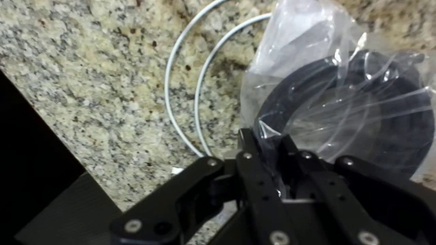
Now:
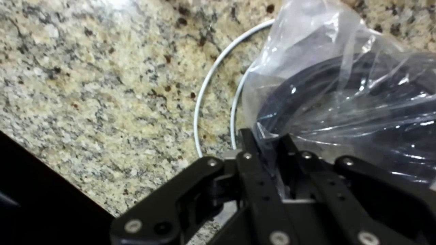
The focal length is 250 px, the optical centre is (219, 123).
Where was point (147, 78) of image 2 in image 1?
[117, 14]
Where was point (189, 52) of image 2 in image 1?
[160, 1]
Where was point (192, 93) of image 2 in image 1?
[155, 41]
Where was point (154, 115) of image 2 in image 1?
[116, 53]
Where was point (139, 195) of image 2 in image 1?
[87, 126]
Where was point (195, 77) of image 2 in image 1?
[161, 26]
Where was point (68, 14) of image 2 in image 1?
out of view
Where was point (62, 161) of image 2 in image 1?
[20, 74]
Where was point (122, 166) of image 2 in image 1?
[77, 94]
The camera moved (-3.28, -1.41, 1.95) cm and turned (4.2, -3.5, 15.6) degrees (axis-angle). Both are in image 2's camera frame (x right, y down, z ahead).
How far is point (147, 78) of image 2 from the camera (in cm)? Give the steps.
Same point in image 1: (117, 14)
Lens distortion: small
Corrected for the turn = (117, 14) rotated by (-4.2, 3.5, -15.6) degrees = (115, 65)
Disparity in x = 115 − 147 = -32 px
Pixels from centre = 115 − 219 = -104 px
Depth = (focal length × move right − pixels from centre × move ahead) ÷ disparity = (250 × (-3.28) − (-104) × 1.95) ÷ (-32) = (-820 − (-202.8)) ÷ (-32) = -617.2 ÷ (-32) = 19.3 cm
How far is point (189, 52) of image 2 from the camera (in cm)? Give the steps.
Same point in image 1: (160, 1)
Lens distortion: small
Corrected for the turn = (160, 1) rotated by (-4.2, 3.5, -15.6) degrees = (151, 42)
Disparity in x = 151 − 189 = -38 px
Pixels from centre = 151 − 219 = -68 px
Depth = (focal length × move right − pixels from centre × move ahead) ÷ disparity = (250 × (-3.28) − (-68) × 1.95) ÷ (-38) = (-820 − (-132.6)) ÷ (-38) = -687.4 ÷ (-38) = 18.1 cm
